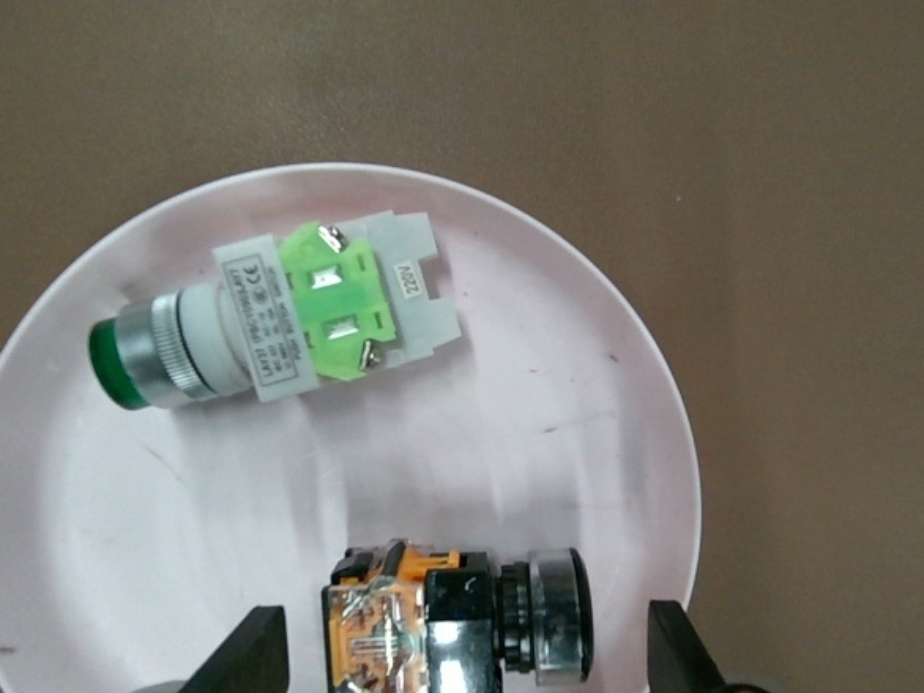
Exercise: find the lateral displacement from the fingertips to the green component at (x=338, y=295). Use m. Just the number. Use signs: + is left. +0.028
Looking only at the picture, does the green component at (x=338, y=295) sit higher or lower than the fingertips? higher
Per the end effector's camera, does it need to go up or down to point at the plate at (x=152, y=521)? up
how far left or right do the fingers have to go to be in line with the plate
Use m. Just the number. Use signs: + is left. +0.088
